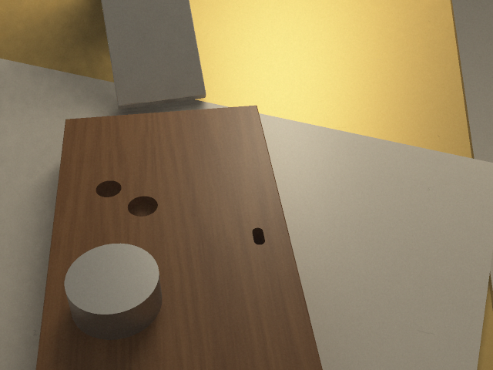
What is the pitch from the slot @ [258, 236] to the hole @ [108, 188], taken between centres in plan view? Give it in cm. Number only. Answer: 8.3
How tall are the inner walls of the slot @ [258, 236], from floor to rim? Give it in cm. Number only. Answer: 0.8
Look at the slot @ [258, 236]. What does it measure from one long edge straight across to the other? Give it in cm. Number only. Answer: 0.5
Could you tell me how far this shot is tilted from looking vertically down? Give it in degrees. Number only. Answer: 49
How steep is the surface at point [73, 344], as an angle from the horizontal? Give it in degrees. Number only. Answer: 0
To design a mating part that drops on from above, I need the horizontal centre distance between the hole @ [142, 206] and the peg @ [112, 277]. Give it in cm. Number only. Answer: 6.1
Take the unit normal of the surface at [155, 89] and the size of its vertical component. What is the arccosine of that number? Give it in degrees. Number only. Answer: 39
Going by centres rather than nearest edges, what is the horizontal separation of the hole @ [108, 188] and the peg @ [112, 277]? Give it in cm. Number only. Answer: 7.5
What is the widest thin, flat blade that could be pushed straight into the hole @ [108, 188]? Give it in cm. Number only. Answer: 1.3
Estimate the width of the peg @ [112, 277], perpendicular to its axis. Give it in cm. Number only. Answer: 3.9
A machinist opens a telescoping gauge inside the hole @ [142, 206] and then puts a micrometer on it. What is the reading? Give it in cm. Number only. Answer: 1.5
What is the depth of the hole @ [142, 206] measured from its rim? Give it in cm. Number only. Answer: 0.5
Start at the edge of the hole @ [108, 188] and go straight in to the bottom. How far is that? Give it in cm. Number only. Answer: 0.6
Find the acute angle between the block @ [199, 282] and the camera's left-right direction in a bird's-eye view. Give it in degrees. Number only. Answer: 83
